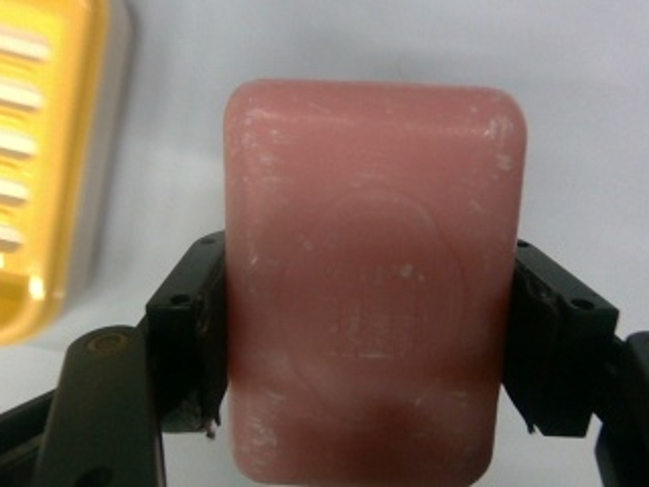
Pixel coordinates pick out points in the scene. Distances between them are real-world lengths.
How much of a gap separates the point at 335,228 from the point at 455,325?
2.4cm

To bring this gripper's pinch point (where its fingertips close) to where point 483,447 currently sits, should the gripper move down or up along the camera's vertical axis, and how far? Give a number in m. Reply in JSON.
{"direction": "down", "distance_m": 0.027}

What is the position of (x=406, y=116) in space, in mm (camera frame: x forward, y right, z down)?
(63, 12, -18)

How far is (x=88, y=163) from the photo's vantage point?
14.1cm

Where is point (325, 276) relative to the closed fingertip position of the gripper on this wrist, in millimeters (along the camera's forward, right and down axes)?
(-47, -6, -1)

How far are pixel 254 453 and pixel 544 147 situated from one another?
161 mm

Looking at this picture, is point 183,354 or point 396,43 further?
point 396,43

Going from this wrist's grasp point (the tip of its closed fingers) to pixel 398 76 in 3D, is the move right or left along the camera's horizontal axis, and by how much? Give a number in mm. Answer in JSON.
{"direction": "right", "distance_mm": 22}

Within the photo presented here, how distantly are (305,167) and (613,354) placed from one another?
0.056 meters

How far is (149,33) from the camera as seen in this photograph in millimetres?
160

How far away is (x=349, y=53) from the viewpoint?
0.166 meters

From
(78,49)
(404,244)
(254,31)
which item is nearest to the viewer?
(404,244)

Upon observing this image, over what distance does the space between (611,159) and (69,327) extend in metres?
0.230

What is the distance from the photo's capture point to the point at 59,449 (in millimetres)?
45

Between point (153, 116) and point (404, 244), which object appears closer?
point (404, 244)

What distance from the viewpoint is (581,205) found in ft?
0.594

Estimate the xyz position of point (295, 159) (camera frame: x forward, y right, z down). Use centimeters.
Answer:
(6.4, -0.4, -1.2)

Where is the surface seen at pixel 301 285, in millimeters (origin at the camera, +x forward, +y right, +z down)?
(67, -4, 6)

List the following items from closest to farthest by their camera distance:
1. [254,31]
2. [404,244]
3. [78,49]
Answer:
[404,244] → [78,49] → [254,31]

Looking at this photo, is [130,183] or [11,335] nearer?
[11,335]

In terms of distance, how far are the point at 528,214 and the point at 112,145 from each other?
164 millimetres

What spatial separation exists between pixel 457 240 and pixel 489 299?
0.040 ft

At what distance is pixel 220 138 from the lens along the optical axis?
0.551 feet

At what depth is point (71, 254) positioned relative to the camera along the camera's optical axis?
14.3 centimetres

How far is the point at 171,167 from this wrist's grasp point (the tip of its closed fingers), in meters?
0.093

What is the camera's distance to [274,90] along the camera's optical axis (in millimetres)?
67

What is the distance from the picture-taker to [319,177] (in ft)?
0.208
